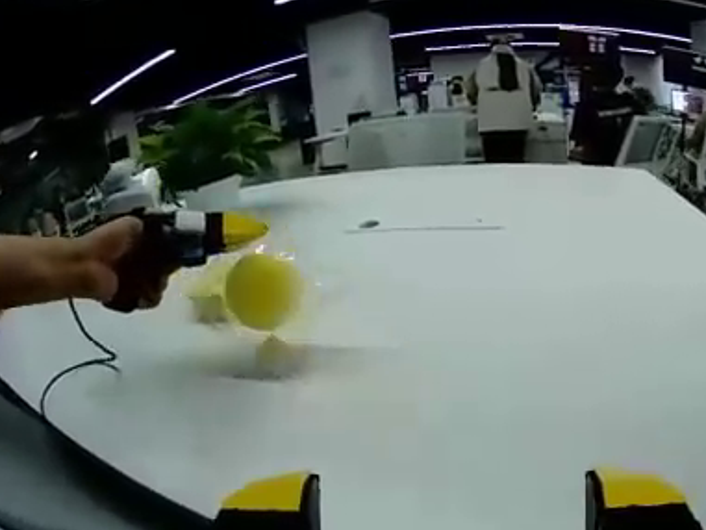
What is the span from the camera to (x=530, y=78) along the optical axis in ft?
7.445

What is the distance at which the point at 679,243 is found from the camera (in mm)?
447

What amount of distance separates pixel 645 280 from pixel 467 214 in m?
0.366

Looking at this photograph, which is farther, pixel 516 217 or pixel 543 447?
pixel 516 217

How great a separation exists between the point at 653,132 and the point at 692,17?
4.158 meters

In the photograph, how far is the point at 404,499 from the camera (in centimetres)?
21.8

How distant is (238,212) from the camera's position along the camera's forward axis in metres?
0.976

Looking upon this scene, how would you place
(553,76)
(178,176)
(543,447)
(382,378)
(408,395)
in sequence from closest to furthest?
(543,447)
(408,395)
(382,378)
(178,176)
(553,76)

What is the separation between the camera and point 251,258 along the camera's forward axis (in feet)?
1.247

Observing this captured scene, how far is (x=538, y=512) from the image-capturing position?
0.594 ft

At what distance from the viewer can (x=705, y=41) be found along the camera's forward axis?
9.475 feet

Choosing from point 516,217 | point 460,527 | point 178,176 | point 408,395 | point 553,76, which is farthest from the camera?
point 553,76

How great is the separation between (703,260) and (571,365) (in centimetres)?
33.3

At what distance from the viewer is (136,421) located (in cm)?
34.7

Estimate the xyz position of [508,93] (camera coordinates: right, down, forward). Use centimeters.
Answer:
(98.0, -119.6, 232.4)

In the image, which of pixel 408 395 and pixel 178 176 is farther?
pixel 178 176

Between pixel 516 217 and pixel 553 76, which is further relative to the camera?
pixel 553 76

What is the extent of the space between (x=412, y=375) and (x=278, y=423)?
0.126 m

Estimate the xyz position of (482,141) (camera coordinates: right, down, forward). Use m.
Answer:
(0.874, -0.892, 2.566)

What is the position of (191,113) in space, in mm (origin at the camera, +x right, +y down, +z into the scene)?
(-393, -351, 816)

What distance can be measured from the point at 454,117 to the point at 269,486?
1288mm

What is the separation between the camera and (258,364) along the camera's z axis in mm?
400

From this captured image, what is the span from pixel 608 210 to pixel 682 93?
2.972 m
